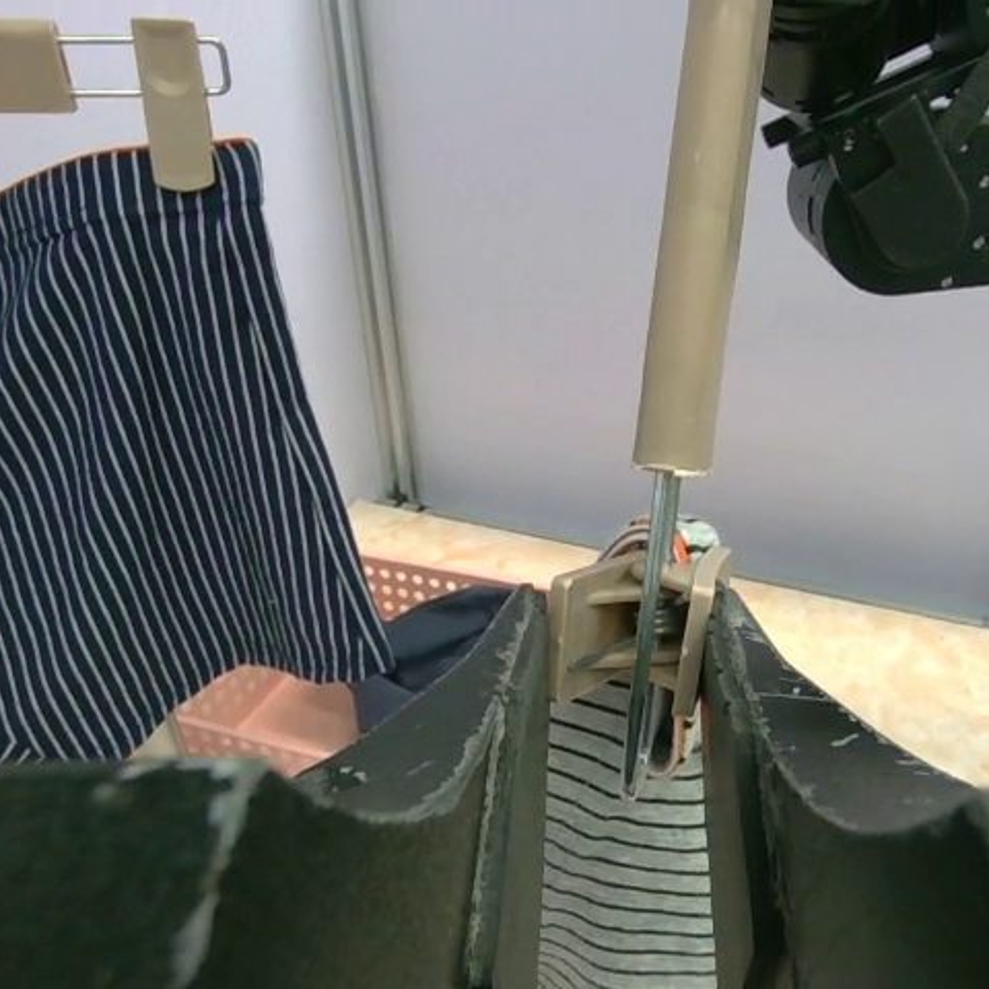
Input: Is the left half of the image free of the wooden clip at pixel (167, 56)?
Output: No
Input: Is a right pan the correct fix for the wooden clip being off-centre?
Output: No
